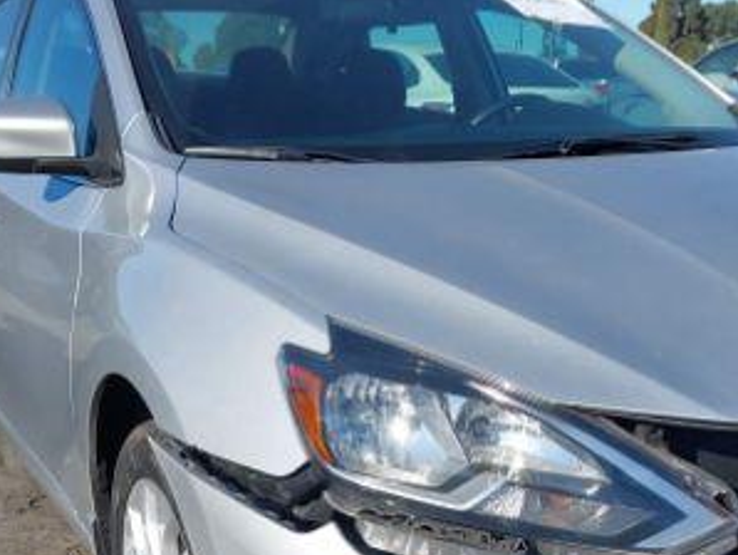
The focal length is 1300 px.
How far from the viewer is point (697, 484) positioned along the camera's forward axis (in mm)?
1823

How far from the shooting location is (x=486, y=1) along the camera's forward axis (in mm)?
3713

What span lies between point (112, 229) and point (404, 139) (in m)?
0.66

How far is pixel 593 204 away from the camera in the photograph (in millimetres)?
2481

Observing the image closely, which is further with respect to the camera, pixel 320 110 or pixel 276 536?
pixel 320 110

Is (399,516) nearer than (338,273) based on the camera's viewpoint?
Yes

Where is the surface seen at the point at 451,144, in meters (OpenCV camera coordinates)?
(0.18, -0.29, 2.88)

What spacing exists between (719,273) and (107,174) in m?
1.31

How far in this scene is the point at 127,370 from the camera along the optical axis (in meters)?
2.44

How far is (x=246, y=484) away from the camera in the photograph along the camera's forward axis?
6.59ft

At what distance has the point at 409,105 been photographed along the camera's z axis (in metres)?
3.12

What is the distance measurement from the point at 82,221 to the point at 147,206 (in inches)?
11.8

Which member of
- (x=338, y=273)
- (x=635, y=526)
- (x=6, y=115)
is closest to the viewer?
(x=635, y=526)

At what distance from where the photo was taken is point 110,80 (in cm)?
299

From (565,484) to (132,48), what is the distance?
5.49ft

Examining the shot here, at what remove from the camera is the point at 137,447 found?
2.44 m

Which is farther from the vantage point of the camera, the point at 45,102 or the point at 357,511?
the point at 45,102

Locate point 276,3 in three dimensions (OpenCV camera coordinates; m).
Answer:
(-0.23, -0.68, 3.37)

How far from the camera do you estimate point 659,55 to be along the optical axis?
3744mm

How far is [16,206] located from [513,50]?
53.3 inches

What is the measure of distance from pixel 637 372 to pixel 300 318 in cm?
53

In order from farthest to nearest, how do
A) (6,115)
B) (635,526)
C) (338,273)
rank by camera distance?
(6,115) > (338,273) > (635,526)

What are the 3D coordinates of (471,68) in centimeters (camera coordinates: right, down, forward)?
(28, -55, 350)
